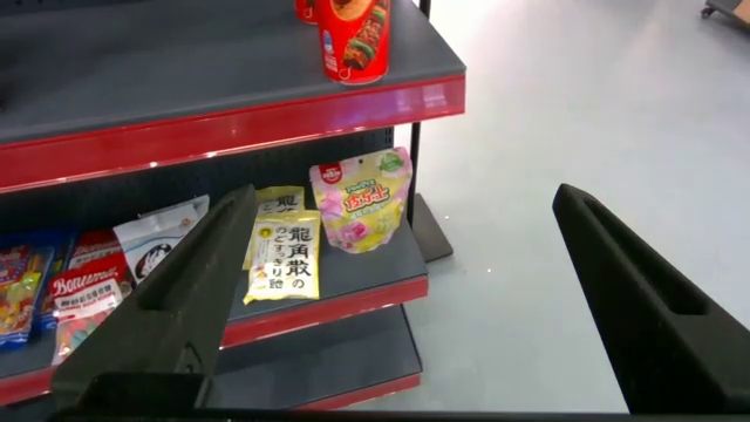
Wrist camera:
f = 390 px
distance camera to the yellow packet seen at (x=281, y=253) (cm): 72.8
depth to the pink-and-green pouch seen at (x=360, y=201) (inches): 26.5
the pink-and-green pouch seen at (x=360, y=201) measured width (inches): 6.2
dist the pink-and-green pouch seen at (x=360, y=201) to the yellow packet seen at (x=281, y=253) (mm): 187
